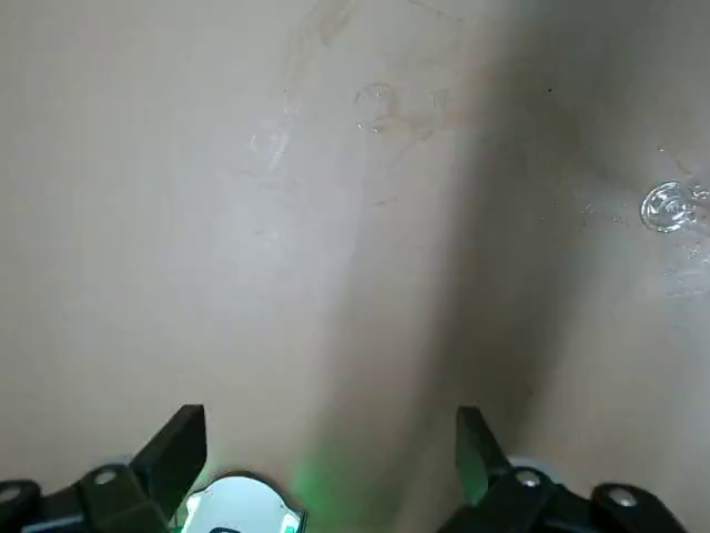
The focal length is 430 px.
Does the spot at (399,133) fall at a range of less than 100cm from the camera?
yes
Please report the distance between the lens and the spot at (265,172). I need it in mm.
534mm
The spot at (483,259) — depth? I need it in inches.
21.6in
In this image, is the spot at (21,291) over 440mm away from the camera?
yes
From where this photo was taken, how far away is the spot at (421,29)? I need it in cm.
46.8cm
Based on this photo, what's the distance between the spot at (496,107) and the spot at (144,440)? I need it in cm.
71.3cm
